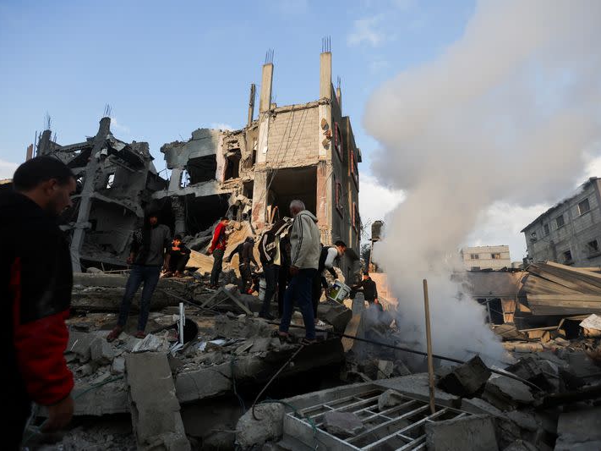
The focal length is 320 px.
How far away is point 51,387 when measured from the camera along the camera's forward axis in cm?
135

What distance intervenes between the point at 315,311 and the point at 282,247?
1.31 metres

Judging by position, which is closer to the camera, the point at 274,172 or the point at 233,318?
the point at 233,318

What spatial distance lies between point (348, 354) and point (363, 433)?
9.87 ft

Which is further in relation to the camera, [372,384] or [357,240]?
[357,240]

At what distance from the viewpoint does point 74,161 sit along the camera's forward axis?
22.7 metres

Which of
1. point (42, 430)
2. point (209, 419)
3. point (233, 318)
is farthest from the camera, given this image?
point (233, 318)

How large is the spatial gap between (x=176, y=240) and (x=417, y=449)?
8473mm

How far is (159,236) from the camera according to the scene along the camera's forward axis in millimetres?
4780

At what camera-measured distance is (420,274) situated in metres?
12.3

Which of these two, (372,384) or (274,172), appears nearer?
(372,384)

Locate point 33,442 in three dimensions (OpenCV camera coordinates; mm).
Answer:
(-2213, 1801, 2716)

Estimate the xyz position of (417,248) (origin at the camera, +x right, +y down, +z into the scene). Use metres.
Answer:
(4.57, 0.88, 12.44)

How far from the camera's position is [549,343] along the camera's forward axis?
12192 mm

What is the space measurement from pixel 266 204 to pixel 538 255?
33361mm

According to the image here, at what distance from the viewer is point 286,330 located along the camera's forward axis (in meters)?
4.33

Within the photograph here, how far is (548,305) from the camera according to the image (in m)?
14.1

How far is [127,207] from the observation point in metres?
22.2

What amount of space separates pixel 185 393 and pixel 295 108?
14.8 m

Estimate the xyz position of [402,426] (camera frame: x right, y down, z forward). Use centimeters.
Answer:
(102, 198, 318)

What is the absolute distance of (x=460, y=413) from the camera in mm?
3226

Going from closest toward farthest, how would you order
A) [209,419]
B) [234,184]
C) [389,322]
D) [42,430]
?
[42,430]
[209,419]
[389,322]
[234,184]

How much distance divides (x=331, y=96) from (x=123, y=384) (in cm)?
1571
